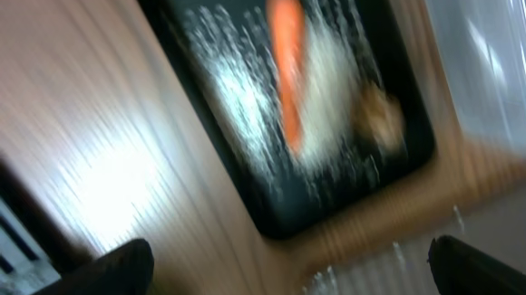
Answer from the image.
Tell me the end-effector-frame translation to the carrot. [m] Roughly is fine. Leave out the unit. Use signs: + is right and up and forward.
(-0.01, +0.07, +0.20)

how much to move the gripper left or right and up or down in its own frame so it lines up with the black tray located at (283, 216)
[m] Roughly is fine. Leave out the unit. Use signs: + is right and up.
(-0.01, -0.13)

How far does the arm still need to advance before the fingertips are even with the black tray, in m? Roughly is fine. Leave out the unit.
0.17

